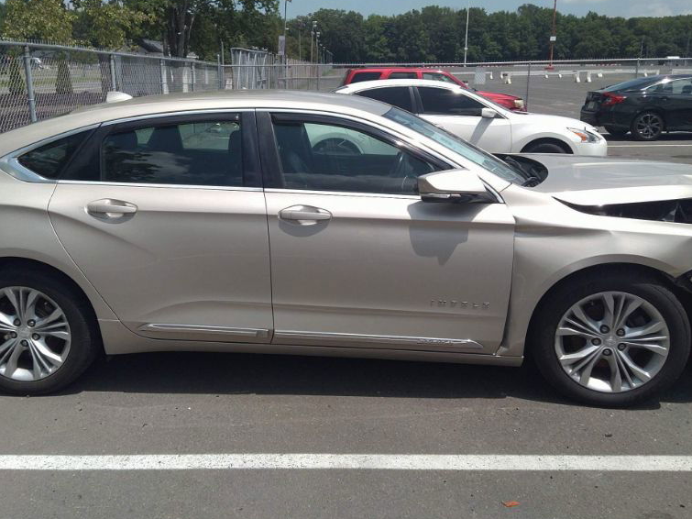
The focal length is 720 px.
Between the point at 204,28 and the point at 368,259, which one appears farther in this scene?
the point at 204,28

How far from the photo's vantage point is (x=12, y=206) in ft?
12.3

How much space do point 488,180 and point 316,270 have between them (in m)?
1.02

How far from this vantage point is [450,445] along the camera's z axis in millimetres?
3522

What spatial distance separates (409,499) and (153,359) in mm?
2079

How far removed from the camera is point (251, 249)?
3703 millimetres

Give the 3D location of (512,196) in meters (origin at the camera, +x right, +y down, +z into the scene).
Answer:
(0.86, -0.33, 3.76)

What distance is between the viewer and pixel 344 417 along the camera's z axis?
3.77m

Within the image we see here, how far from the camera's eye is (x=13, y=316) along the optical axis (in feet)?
12.6

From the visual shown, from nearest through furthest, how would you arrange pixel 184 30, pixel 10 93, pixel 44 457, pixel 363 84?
pixel 44 457 → pixel 10 93 → pixel 363 84 → pixel 184 30

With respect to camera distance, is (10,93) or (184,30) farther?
(184,30)

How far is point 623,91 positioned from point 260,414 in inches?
606

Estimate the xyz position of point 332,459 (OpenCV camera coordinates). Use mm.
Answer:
(-66, 926, 3367)

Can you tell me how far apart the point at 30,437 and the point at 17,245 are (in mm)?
989

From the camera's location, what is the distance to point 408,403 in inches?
155

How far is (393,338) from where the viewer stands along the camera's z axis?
381 centimetres

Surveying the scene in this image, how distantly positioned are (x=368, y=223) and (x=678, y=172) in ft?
6.62

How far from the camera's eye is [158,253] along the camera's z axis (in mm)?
3741

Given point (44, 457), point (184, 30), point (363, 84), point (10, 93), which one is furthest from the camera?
point (184, 30)

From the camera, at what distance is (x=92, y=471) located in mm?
3241

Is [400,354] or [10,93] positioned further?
[10,93]

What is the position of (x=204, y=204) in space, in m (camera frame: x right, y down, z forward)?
(-0.74, -0.29, 3.73)

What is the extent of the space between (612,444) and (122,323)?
2558mm
